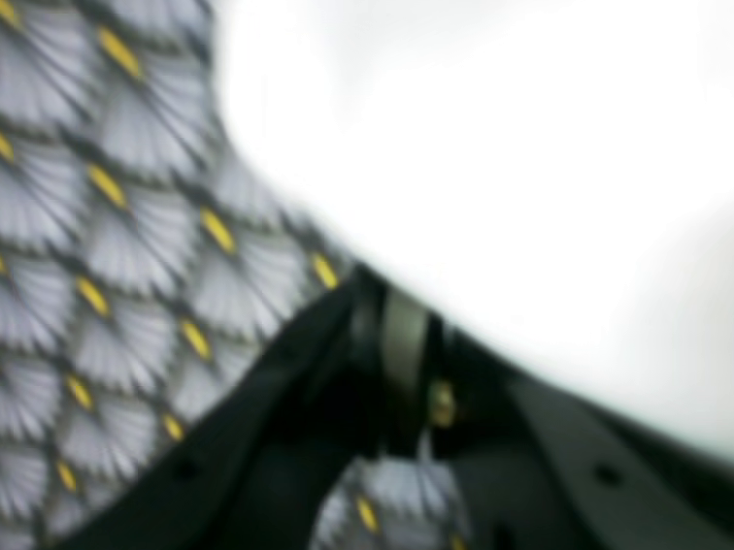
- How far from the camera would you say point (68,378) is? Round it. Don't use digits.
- five inches
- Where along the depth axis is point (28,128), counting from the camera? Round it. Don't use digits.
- five inches
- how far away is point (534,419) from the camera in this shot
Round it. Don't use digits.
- three inches
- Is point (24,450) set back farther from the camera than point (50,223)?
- yes
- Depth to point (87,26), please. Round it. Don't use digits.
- four inches
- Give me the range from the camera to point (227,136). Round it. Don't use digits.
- four inches
